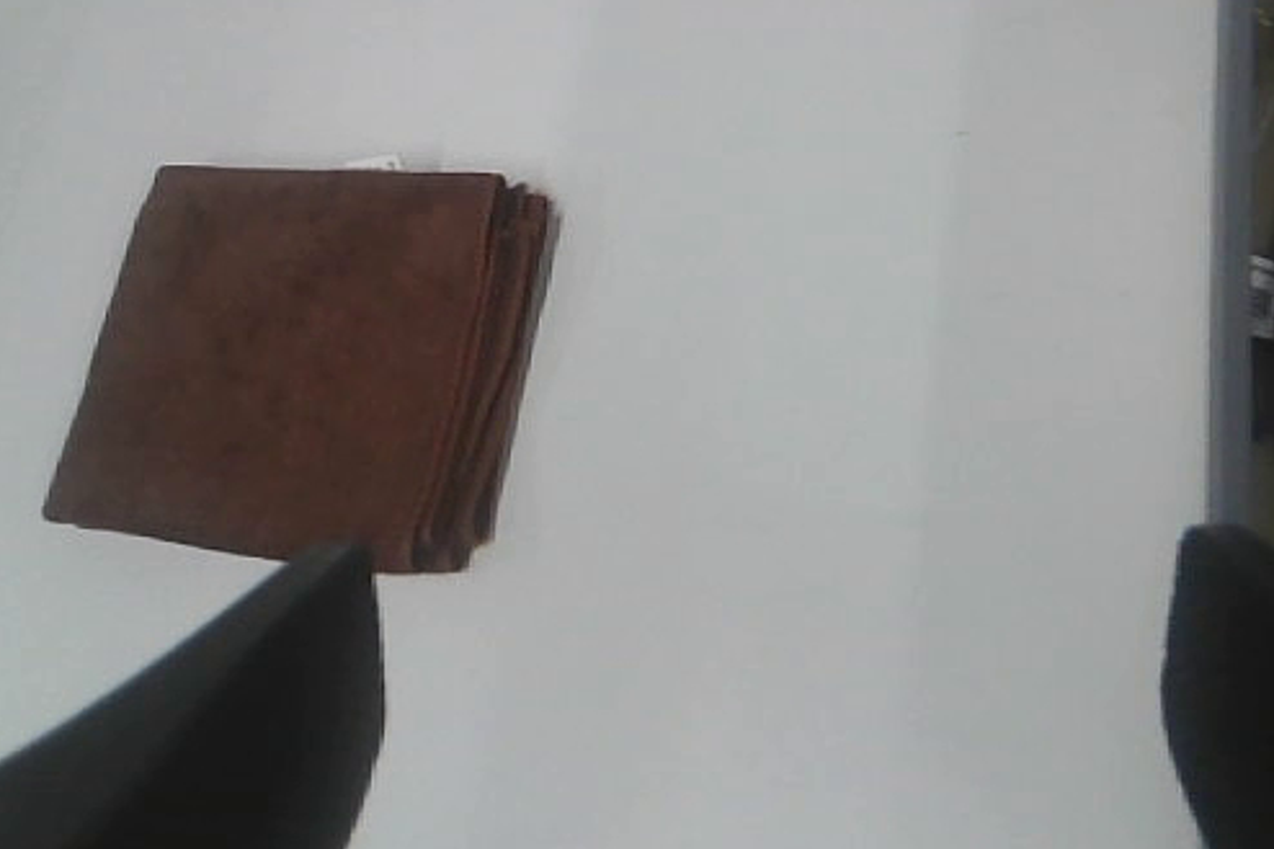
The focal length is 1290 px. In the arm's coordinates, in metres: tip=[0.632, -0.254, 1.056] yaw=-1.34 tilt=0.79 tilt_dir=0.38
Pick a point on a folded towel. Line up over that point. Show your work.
Folded towel: pixel (303, 365)
Where the gripper would land: (884, 798)
Offset right in the image ≈ -0.211 m
Offset up in the image ≈ 0.153 m
Image right, in the arm's axes = (cos(yaw), sin(yaw)) = (cos(-1.34), sin(-1.34)) = (0.229, -0.973)
Image up, in the arm's axes = (-sin(yaw), cos(yaw)) = (0.973, 0.229)
Move = offset right · image right + offset up · image up = -0.211 · (0.229, -0.973) + 0.153 · (0.973, 0.229) = (0.101, 0.240) m
Target = tip + move = (0.632, -0.254) + (0.101, 0.240) = (0.733, -0.014) m
Distance to move = √(0.101² + 0.240²) = 0.260 m
Lined up before moving (within 0.02 m)? 0.260 ≥ 0.02, so no
